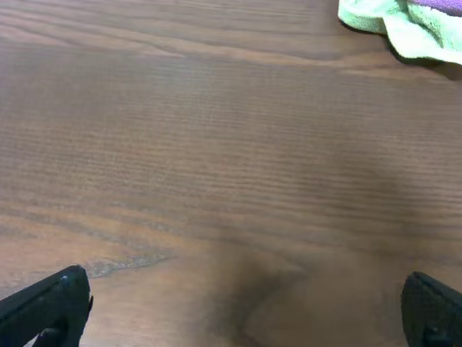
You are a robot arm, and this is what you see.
Measuring x from the photo's centre, increasing to the left, is the light green cloth near (428, 34)'s horizontal error negative or positive? -> negative
Sorting the image centre and the light green cloth near (428, 34) by x ascending, which comes first, the centre or the object? -> the centre
